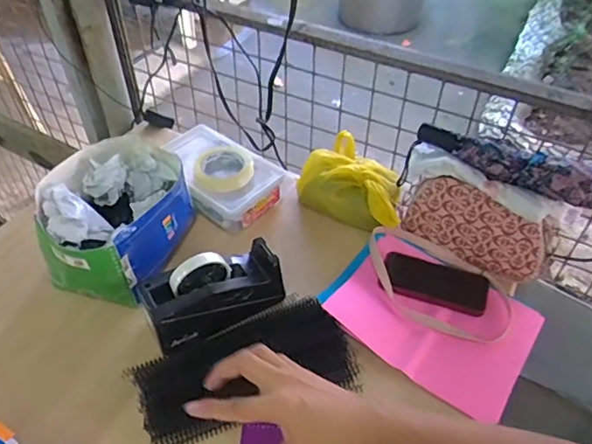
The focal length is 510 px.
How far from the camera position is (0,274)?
0.84m

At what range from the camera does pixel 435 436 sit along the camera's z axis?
0.45 meters

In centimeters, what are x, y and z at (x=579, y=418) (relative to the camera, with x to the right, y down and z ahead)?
(61.8, 42.8, 111.6)

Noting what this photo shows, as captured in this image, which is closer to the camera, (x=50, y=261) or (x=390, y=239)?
(x=50, y=261)

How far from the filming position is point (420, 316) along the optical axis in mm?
799

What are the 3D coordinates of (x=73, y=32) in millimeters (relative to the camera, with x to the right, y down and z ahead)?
(-447, -381, 1035)

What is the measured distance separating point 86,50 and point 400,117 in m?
0.65

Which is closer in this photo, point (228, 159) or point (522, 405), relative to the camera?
point (228, 159)

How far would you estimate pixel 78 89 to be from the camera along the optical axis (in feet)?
3.69

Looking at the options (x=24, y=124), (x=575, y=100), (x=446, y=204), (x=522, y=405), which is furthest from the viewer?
(x=24, y=124)

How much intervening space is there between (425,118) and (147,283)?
0.53 meters

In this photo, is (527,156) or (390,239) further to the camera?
(390,239)

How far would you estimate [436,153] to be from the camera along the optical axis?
851 mm

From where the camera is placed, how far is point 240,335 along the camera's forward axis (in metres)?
0.73

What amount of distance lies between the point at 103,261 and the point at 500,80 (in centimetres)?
63.5

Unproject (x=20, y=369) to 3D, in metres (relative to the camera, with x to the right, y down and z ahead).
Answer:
(-0.383, 0.205, 0.715)

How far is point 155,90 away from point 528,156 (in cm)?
79.4

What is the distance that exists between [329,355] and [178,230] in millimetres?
333

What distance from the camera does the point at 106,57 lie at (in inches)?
41.68

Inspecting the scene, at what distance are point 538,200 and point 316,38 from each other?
0.44 meters

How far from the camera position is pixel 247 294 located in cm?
75.8

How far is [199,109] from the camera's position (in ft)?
3.70

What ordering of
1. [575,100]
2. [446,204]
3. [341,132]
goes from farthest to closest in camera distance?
1. [341,132]
2. [446,204]
3. [575,100]
